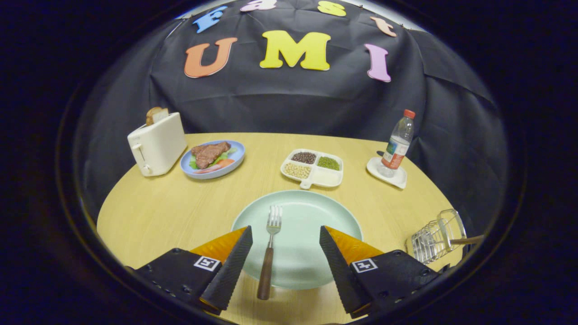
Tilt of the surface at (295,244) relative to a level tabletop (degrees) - 1°
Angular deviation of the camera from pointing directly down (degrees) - 56°
